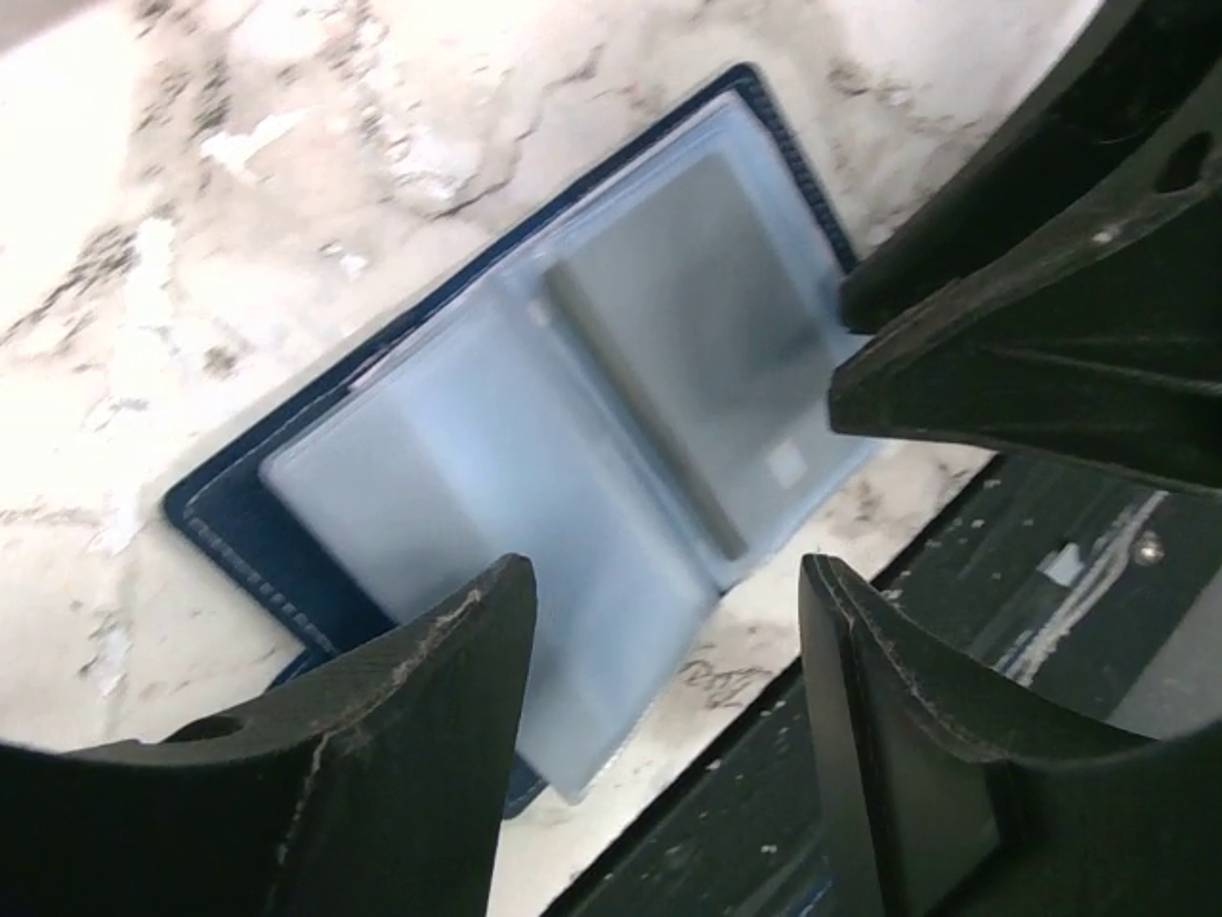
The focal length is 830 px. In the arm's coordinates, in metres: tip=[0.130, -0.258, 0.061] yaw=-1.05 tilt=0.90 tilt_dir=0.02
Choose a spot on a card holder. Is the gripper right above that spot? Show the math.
Card holder: at (531, 425)
Spot straight below the gripper: (586, 536)
Offset right in the picture: about -0.011 m
Offset up in the picture: about 0.025 m
Picture right, in the arm's axes = (cos(yaw), sin(yaw)) = (cos(-1.05), sin(-1.05)) = (0.498, -0.867)
Picture up, in the arm's axes = (-sin(yaw), cos(yaw)) = (0.867, 0.498)
Move = offset right * picture right + offset up * picture up = -0.011 * (0.498, -0.867) + 0.025 * (0.867, 0.498) = (0.016, 0.022) m
Target = tip + move = (0.130, -0.258) + (0.016, 0.022) = (0.146, -0.236) m
Length of the move = sqrt(0.016^2 + 0.022^2) = 0.027 m
Lined up (within 0.02 m)? 0.027 >= 0.02, so no
